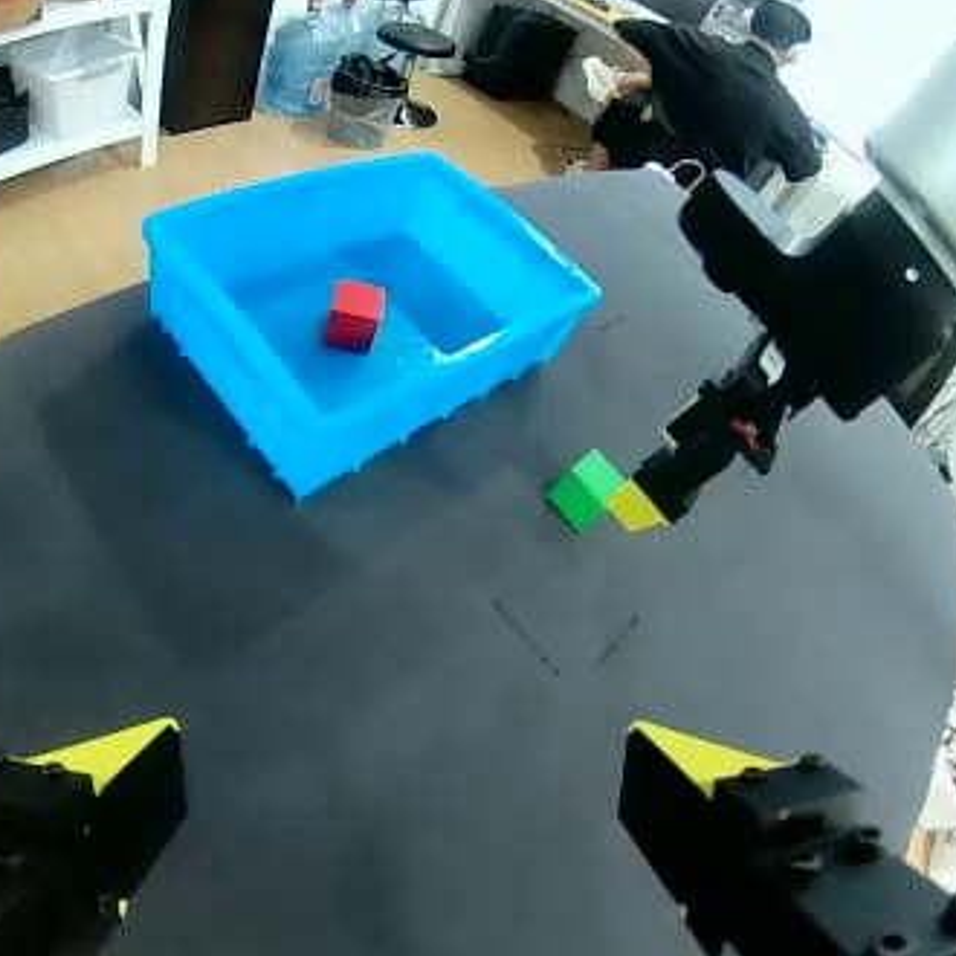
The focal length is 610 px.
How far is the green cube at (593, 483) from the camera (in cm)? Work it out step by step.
Physical size ≈ 4.2 cm
Edge pixels: (562, 515), (613, 464)
Apparent size = √((613 - 562)² + (515 - 464)²) = 72 px
Depth = focal length × physical size / apparent size = 610 × 4.2 / 72 = 35.6 cm
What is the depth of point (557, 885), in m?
0.24
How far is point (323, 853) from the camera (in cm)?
22.6
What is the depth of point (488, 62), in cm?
222.2
